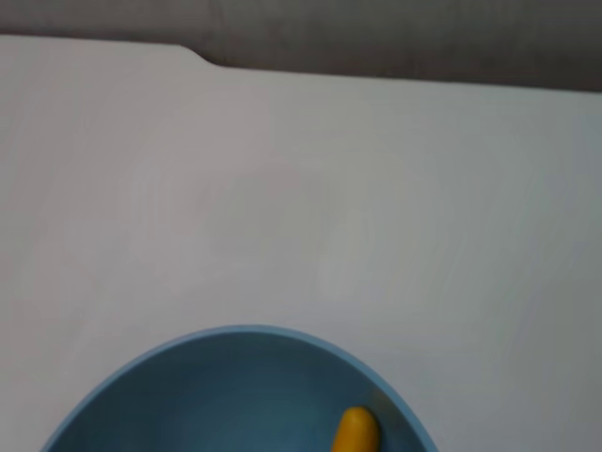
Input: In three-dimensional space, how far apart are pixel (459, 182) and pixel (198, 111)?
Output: roughly 0.207 m
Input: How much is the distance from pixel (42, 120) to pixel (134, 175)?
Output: roughly 0.115 m
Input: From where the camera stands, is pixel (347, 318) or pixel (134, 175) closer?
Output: pixel (347, 318)
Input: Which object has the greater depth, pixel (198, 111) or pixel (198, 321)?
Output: pixel (198, 111)
